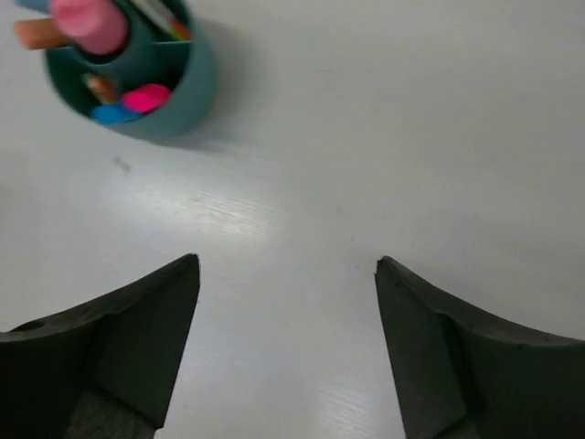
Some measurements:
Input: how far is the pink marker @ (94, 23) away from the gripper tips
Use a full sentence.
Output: The distance from the fingertips to the pink marker @ (94, 23) is 25.6 cm.
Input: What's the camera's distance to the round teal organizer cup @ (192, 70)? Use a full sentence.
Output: From the lens, the round teal organizer cup @ (192, 70) is about 32.4 cm away.
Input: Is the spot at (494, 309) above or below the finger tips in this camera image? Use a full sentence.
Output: The spot at (494, 309) appears below the finger tips in the camera image.
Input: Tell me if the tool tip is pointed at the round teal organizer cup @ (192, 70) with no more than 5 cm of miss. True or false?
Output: false
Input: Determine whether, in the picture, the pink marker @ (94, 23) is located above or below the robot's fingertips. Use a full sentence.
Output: The pink marker @ (94, 23) appears above the robot's fingertips in the picture.
